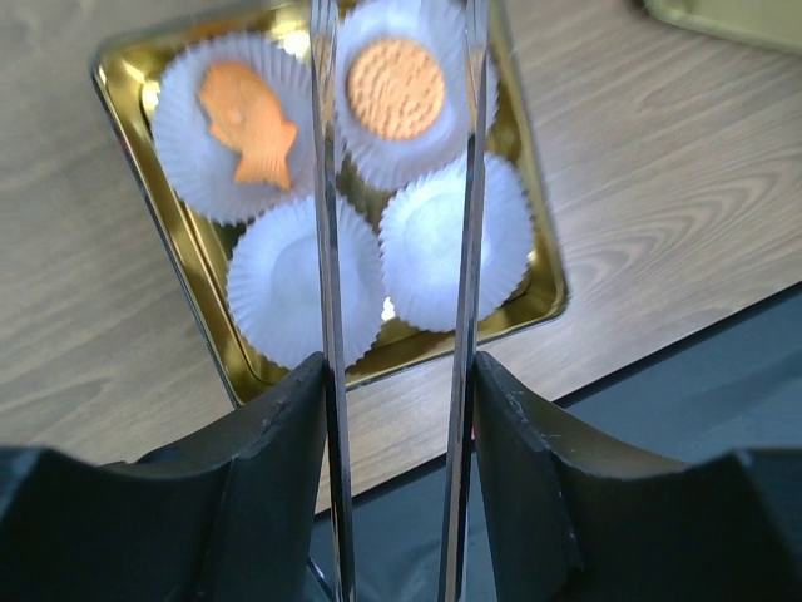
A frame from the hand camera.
<question>Pick the one farther from the gripper's fingertips: the round orange cookie at (395, 87) or the gold tin at (188, 250)?</question>
<answer>The round orange cookie.</answer>
<question>To get to the fish-shaped orange cookie at (243, 121), must the round orange cookie at (395, 87) move right or left in the picture?</question>
<answer>Left.</answer>
<question>The gold tin at (188, 250) remains still. In the picture, must the fish-shaped orange cookie at (243, 121) travel down or up to get to it?</question>
<answer>Down.</answer>
<question>If the gripper were moved 0.2 meters forward, would its fingertips pass beyond the fish-shaped orange cookie at (243, 121)?</question>
<answer>Yes.</answer>
